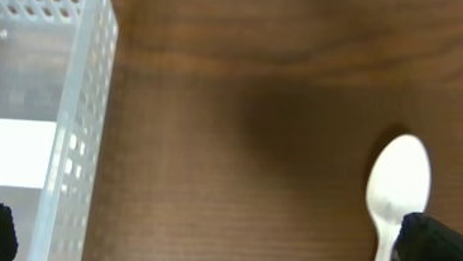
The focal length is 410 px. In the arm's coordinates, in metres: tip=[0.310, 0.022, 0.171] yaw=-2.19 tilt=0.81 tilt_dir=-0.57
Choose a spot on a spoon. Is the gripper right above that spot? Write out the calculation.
Spoon: pixel (399, 186)
Spot straight below the gripper: (216, 249)
Gap right in the image ≈ 0.118 m
Gap up in the image ≈ 0.038 m
Image right, in the arm's axes = (cos(yaw), sin(yaw)) = (cos(-2.19), sin(-2.19)) = (-0.580, -0.814)
Image up, in the arm's axes = (-sin(yaw), cos(yaw)) = (0.814, -0.580)
Move = gap right × image right + gap up × image up = 0.118 × (-0.580, -0.814) + 0.038 × (0.814, -0.580) = (-0.038, -0.118) m
New position = tip + move = (0.310, 0.022) + (-0.038, -0.118) = (0.272, -0.096) m
Length of the move = √((-0.038)² + (-0.118)²) = 0.124 m
Lined up (within 0.02 m)? 0.124 ≥ 0.02, so no
